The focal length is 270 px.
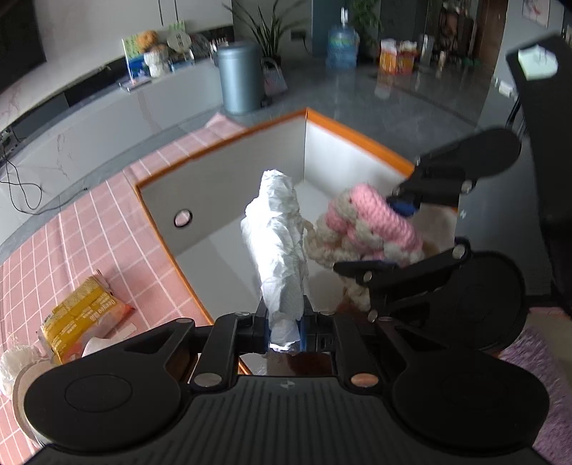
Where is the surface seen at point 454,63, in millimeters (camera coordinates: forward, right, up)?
(2958, 2658, 2842)

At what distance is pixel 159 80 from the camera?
1106 millimetres

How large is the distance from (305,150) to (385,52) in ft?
8.087

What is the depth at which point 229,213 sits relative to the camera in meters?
0.307

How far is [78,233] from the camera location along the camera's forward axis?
12.16 inches

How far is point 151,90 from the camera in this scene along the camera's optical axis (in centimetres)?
110.2

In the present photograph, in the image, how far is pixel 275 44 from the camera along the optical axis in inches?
56.52

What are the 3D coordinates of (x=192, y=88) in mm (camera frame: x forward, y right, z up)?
(1261, -541, 854)

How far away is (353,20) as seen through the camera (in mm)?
1766

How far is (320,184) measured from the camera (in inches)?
13.73

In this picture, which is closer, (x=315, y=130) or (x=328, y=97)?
(x=315, y=130)

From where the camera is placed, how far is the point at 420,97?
166.3 centimetres

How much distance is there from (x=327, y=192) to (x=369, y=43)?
8.280 feet

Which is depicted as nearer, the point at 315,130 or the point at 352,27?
the point at 315,130

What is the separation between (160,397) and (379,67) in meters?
2.823

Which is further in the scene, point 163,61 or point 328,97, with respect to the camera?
point 328,97

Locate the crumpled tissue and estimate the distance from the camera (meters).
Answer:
(279, 243), 0.111 meters

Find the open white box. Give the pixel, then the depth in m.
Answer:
(228, 200), 0.297 m

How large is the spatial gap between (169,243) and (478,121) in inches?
86.94
